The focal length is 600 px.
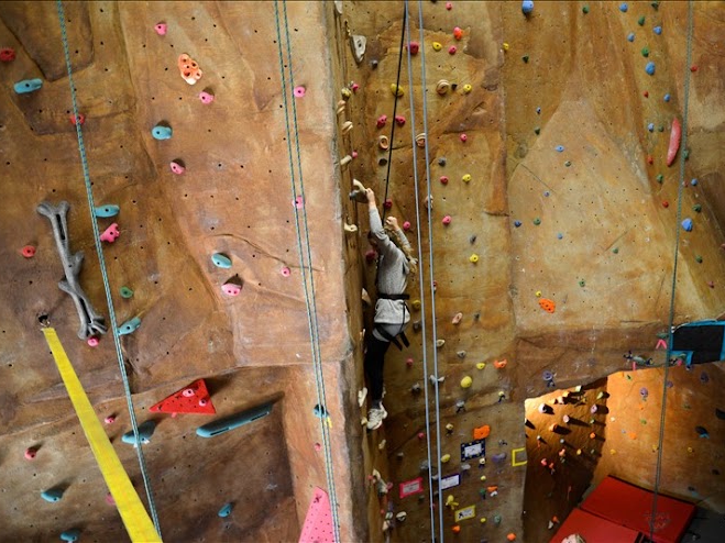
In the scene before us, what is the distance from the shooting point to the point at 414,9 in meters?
4.04

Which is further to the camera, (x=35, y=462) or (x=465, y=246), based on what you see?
(x=465, y=246)

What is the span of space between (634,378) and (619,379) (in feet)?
0.64

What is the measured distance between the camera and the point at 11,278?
280 centimetres

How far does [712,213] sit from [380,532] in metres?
3.68

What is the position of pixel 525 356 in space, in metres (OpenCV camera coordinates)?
(1.32, 0.69, 4.82)

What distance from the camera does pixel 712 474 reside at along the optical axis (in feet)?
19.0

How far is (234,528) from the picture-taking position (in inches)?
154

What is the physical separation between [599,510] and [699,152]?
12.0 ft

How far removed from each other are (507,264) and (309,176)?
2.16m

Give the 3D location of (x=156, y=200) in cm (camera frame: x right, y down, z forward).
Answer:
(-106, -37, 310)

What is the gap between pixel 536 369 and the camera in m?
4.88

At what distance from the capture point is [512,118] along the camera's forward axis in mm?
4555

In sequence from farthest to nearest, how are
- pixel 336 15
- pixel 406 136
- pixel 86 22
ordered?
pixel 406 136 > pixel 336 15 > pixel 86 22

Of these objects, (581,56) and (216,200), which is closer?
(216,200)

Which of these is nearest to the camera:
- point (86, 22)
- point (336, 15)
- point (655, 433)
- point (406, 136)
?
point (86, 22)

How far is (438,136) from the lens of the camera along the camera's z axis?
4281 millimetres

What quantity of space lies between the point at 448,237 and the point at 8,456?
3.03 meters

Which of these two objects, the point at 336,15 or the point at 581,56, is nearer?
the point at 336,15

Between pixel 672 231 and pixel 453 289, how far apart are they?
1.95 meters

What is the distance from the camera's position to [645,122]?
4.70 meters

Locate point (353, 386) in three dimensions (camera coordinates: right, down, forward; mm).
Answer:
(-49, 654, 3395)

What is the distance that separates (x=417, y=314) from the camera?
174 inches
